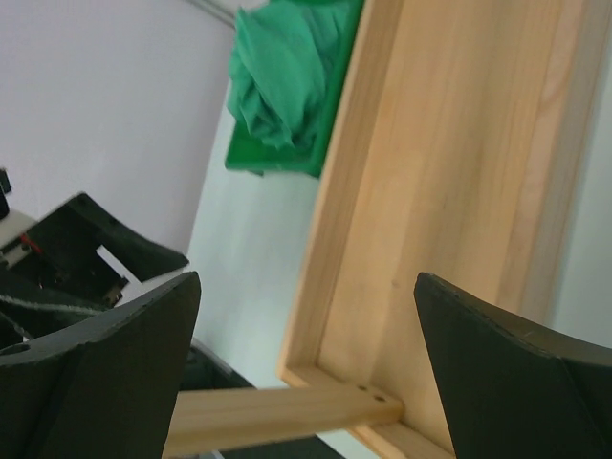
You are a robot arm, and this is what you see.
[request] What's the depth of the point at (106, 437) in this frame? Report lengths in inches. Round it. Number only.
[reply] 3
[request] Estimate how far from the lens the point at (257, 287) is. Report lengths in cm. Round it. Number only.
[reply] 58
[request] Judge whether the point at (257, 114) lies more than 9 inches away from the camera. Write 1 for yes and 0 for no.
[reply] 1
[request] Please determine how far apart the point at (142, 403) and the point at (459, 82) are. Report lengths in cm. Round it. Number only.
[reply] 39
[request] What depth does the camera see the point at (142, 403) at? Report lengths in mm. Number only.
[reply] 98
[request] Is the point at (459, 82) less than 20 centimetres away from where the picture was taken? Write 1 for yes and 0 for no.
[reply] 0
